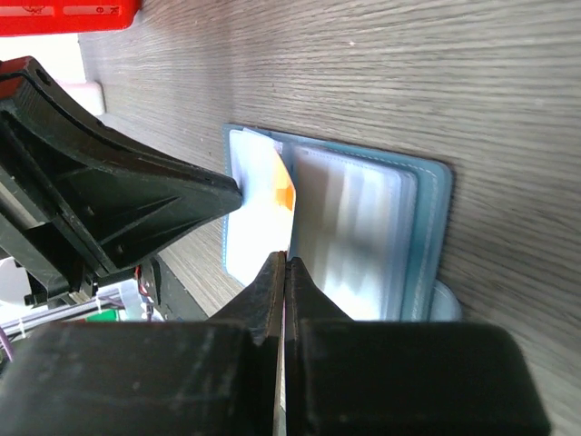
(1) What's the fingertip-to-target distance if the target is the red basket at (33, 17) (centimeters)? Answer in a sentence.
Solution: The red basket at (33, 17) lies roughly 28.1 cm from the fingertips.
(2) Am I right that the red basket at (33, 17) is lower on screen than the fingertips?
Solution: No.
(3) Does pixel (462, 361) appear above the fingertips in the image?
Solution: No.
